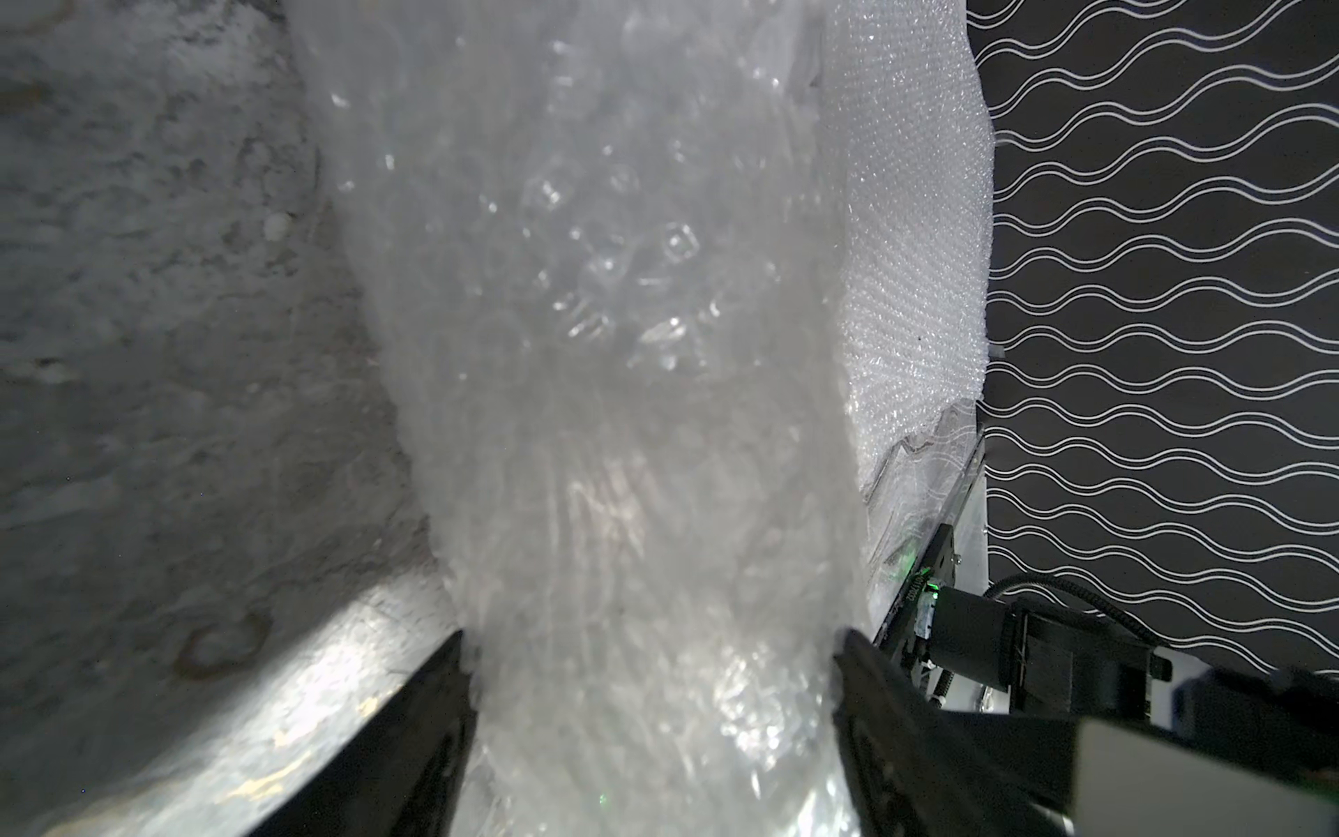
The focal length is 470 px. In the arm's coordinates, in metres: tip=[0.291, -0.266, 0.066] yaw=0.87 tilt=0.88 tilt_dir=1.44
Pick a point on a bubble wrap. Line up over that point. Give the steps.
Bubble wrap: at (904, 109)
Where the gripper would land: (522, 581)
Gap right in the image ≈ 0.262 m
Gap up in the image ≈ 0.215 m
Image right, in the arm's axes = (cos(yaw), sin(yaw)) = (cos(0.87), sin(0.87)) = (0.645, 0.764)
Image up, in the arm's axes = (-sin(yaw), cos(yaw)) = (-0.764, 0.645)
Move = gap right * image right + gap up * image up = 0.262 * (0.645, 0.764) + 0.215 * (-0.764, 0.645) = (0.005, 0.339) m
Target = tip + move = (0.291, -0.266) + (0.005, 0.339) = (0.296, 0.073) m
Distance to move = sqrt(0.005^2 + 0.339^2) = 0.339 m
Lined up to begin with (within 0.02 m)? 0.339 >= 0.02, so no
